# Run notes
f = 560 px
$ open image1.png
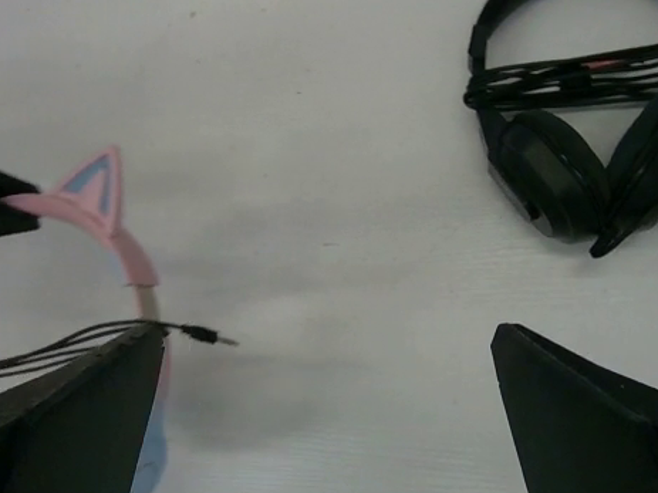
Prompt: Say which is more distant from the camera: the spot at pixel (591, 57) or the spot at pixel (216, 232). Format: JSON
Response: {"answer": "spot at pixel (216, 232)"}

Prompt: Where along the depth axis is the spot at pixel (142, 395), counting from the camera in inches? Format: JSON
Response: {"answer_in": 5.3}

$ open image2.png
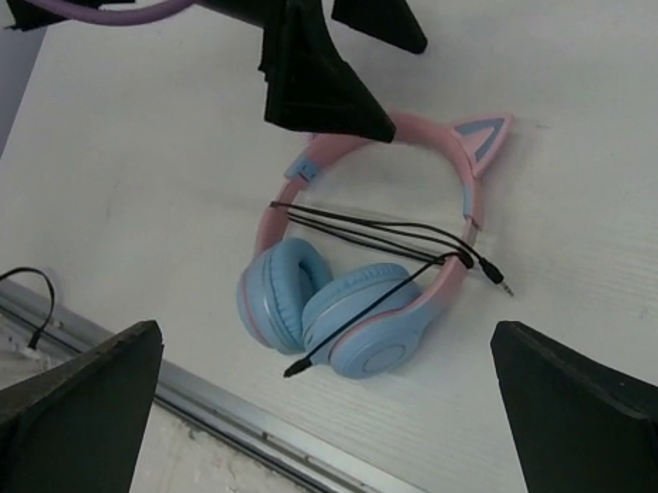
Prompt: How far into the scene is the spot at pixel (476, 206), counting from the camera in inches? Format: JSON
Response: {"answer_in": 15.6}

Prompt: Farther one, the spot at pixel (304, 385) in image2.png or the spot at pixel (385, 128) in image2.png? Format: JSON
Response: {"answer": "spot at pixel (304, 385) in image2.png"}

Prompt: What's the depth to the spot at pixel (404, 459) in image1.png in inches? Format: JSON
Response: {"answer_in": 15.4}

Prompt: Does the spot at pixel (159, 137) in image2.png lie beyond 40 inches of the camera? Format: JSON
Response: {"answer": false}

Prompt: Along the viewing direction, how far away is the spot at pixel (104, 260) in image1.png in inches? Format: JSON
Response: {"answer_in": 19.5}

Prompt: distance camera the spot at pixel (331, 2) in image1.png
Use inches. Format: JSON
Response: {"answer_in": 18.1}

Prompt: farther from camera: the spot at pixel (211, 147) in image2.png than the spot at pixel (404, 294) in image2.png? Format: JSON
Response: {"answer": true}

